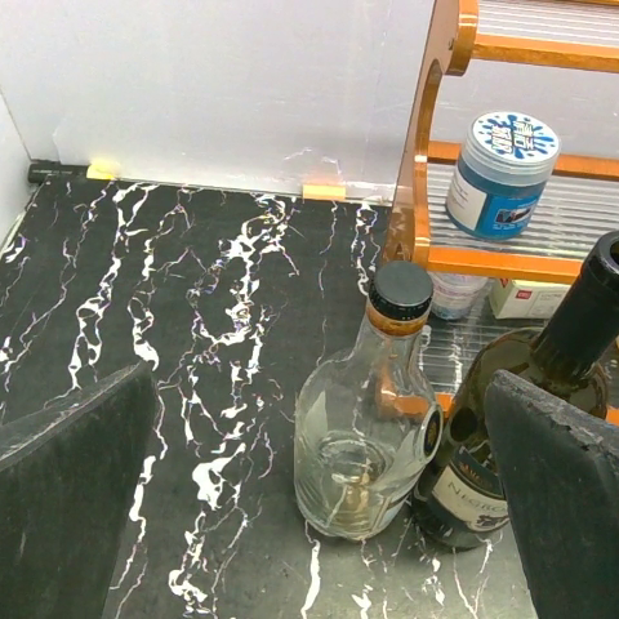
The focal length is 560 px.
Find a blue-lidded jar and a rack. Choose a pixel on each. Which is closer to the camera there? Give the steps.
Blue-lidded jar: at (507, 157), depth ≈ 36.2 cm
Rack: at (473, 31), depth ≈ 30.3 cm
Comparison: 30.3 < 36.2
Closer: rack
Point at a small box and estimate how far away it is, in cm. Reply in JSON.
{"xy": [522, 299], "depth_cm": 51.3}
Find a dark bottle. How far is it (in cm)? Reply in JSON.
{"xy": [553, 353], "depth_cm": 25.8}
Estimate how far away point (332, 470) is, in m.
0.328
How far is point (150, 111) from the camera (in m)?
0.615
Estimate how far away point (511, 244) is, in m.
0.411
